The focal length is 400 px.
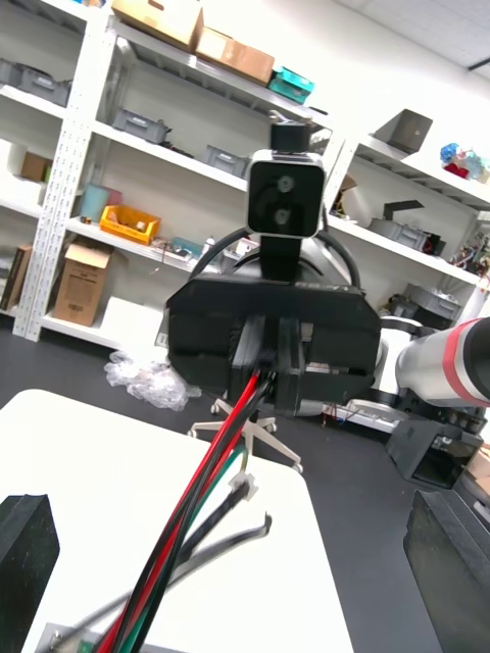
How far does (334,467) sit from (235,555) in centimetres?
191.8

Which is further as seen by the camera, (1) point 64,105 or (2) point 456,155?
(2) point 456,155

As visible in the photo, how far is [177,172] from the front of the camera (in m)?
2.826

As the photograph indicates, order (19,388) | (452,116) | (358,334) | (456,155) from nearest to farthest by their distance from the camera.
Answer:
(358,334) < (19,388) < (456,155) < (452,116)

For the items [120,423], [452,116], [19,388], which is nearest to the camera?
[120,423]

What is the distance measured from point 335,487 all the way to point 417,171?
208.0 cm

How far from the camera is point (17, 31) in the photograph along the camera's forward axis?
2.459m

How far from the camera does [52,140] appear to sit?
2.647 meters

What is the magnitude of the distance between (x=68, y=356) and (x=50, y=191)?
1003 millimetres

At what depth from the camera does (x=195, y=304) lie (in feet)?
0.710

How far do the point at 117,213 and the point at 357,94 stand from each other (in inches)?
73.91

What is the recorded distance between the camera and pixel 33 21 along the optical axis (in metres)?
2.449

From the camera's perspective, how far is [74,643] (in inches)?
14.68

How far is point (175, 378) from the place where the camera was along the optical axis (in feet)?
8.299

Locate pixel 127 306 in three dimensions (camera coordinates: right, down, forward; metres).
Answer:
(-0.738, -0.119, 2.586)

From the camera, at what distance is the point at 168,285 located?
9.764ft

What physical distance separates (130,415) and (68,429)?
4.490 feet

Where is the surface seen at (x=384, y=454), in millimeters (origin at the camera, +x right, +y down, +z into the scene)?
(1056, 961, 2951)

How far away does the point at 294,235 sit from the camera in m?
0.224

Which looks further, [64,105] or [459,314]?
[459,314]

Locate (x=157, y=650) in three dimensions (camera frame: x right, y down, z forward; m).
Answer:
(-0.109, 0.425, 0.516)

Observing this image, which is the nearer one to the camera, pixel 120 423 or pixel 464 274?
pixel 120 423

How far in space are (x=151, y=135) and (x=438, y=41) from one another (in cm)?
203.6
